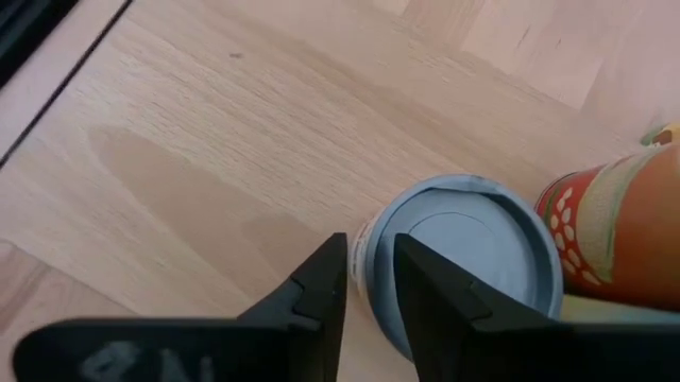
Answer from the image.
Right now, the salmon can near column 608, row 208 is 97 mm from the gripper tips.
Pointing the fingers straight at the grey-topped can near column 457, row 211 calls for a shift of 31 mm to the right and 7 mm up.
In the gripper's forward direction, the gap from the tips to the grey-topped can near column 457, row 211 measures 13 mm.
